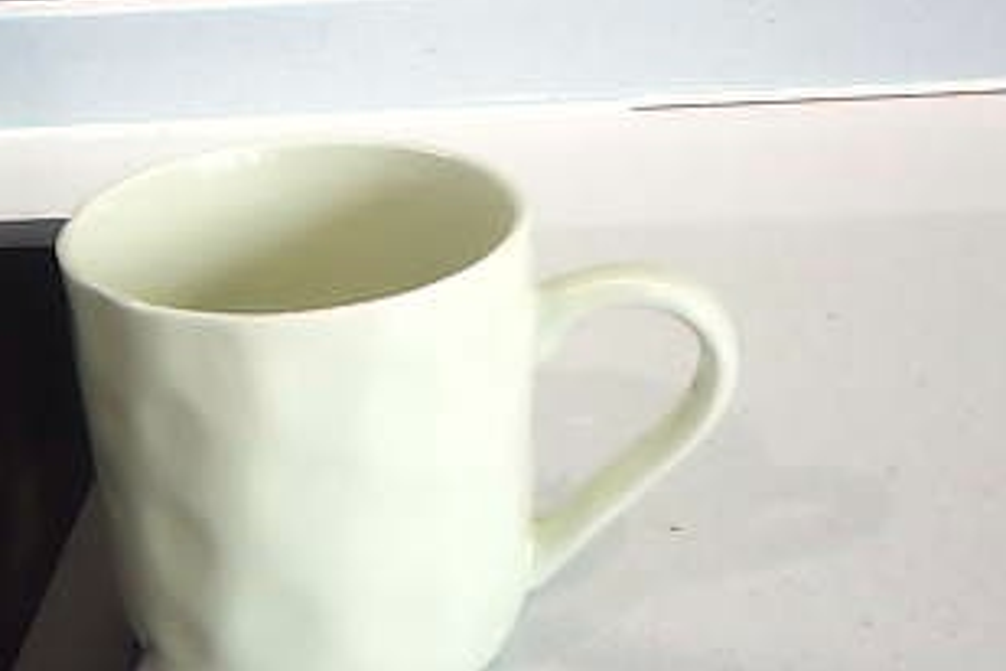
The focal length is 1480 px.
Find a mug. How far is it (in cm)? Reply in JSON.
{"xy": [314, 327], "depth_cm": 25.4}
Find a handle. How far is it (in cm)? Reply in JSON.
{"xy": [574, 294], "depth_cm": 28.5}
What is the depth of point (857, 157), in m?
0.542
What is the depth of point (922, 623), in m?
0.299
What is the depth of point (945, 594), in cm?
30.8
